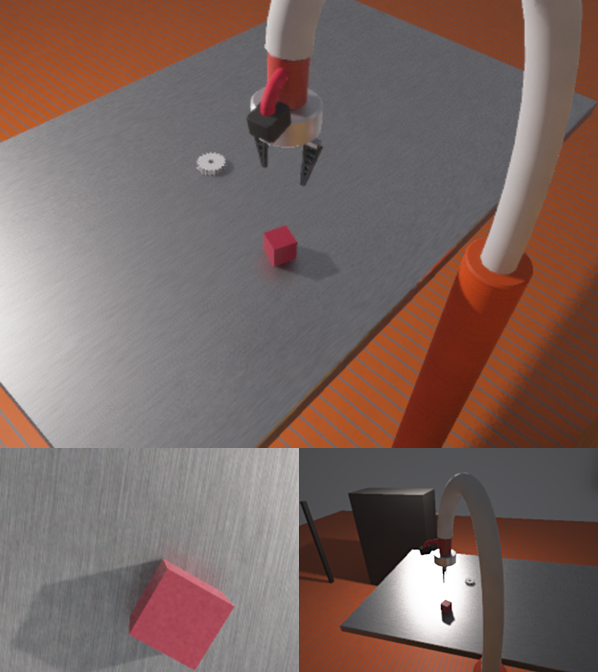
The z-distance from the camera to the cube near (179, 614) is two hundred twenty millimetres.
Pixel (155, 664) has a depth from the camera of two hundred fifty-seven millimetres.
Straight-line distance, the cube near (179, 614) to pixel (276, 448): ninety-two millimetres.
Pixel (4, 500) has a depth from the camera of two hundred forty-four millimetres.
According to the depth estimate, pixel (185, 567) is two hundred fifty-one millimetres from the camera.
